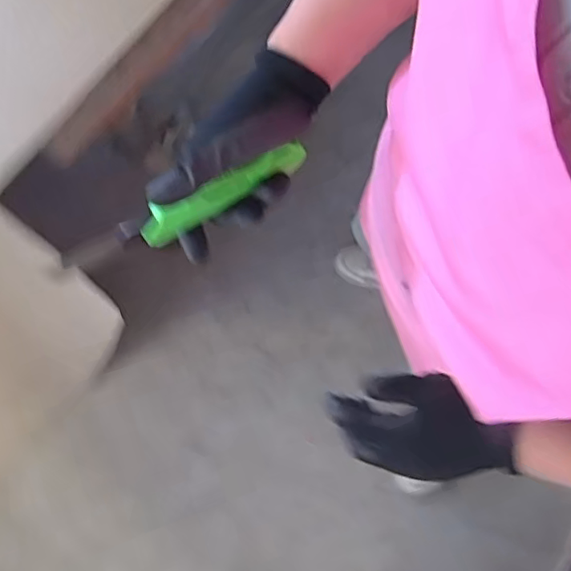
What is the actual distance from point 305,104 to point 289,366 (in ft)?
3.206

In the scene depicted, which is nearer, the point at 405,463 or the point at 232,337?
the point at 405,463

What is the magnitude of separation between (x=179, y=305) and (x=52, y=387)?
1.120 ft

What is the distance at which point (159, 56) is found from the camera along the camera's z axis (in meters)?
0.687

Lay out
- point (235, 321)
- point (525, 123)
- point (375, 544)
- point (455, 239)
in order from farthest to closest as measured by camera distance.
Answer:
1. point (235, 321)
2. point (375, 544)
3. point (455, 239)
4. point (525, 123)

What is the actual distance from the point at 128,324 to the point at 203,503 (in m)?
0.431

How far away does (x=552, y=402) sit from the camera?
0.930ft

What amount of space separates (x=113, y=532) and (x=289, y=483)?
1.307ft

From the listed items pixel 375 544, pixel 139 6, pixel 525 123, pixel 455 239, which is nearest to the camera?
pixel 525 123

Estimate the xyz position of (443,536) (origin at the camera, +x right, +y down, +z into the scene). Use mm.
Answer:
(335, 533, 1220)

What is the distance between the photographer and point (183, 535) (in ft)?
4.128

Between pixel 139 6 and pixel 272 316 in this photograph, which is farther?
pixel 272 316

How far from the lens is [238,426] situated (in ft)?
4.270

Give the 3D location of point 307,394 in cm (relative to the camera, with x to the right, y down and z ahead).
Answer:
(5.0, 25.0, 131.3)

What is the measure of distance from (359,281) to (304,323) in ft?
0.544

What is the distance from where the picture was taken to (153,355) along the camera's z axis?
129.5 cm

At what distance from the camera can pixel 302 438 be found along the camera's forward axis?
1.297m

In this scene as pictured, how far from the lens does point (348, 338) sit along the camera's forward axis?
134.7 cm

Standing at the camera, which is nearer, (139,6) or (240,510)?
(139,6)

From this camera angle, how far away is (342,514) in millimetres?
1243

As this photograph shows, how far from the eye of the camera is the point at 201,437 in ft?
4.250

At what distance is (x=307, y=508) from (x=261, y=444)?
17.0cm

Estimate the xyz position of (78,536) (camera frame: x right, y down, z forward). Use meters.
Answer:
(-0.456, 0.553, 1.266)
